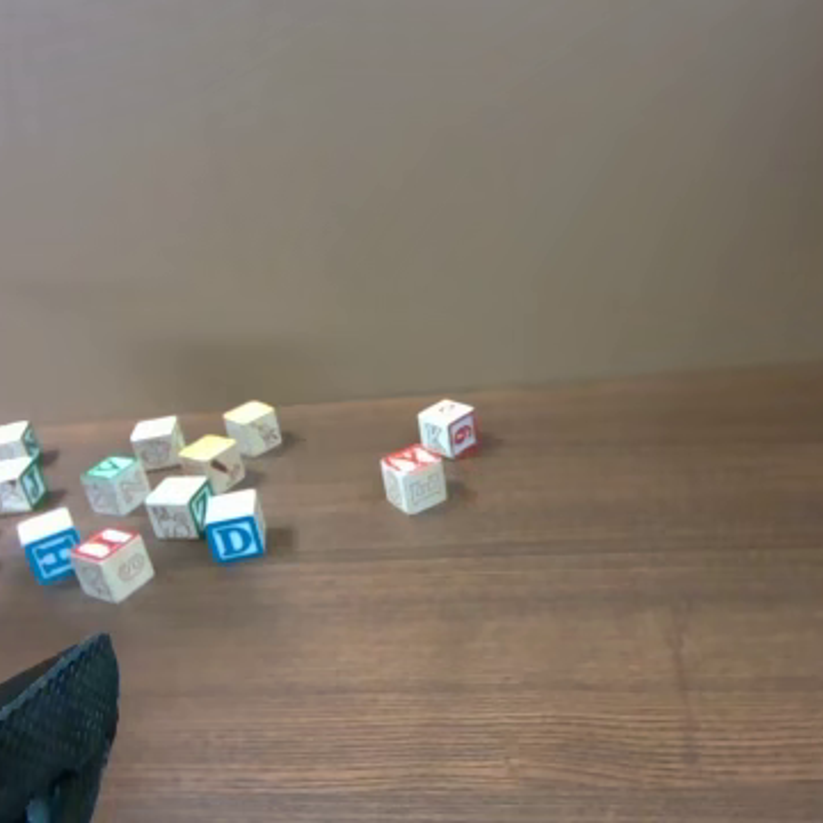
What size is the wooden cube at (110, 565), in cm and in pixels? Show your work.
Physical size ~ 4.2 cm
Edge pixels: (80, 586), (143, 544)
Size in the image = sqrt((143 - 80)**2 + (586 - 544)**2) = 76 px
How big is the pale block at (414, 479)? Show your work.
Physical size ~ 3.9 cm
Edge pixels: (405, 451), (424, 509)
Size in the image = sqrt((424 - 405)**2 + (509 - 451)**2) = 61 px
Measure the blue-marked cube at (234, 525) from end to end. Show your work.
Physical size ~ 3.8 cm
Edge pixels: (228, 495), (241, 558)
Size in the image = sqrt((241 - 228)**2 + (558 - 495)**2) = 64 px
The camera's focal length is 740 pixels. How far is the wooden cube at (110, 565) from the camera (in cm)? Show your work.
Depth = focal length * physical size / size in the image = 740 * 4.2 / 76 = 40.9 cm
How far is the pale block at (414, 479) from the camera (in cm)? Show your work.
Depth = focal length * physical size / size in the image = 740 * 3.9 / 61 = 47.3 cm
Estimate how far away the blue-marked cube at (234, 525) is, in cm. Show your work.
Depth = focal length * physical size / size in the image = 740 * 3.8 / 64 = 43.9 cm
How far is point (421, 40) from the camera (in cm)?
52.2
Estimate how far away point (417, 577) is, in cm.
41.1
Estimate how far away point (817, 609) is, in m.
0.355
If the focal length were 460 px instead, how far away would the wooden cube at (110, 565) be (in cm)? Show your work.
Depth = focal length * physical size / size in the image = 460 * 4.2 / 76 = 25.4 cm
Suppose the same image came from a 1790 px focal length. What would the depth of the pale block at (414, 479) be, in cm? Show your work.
Depth = focal length * physical size / size in the image = 1790 * 3.9 / 61 = 114.4 cm
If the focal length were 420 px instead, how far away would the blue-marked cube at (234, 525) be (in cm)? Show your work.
Depth = focal length * physical size / size in the image = 420 * 3.8 / 64 = 24.9 cm
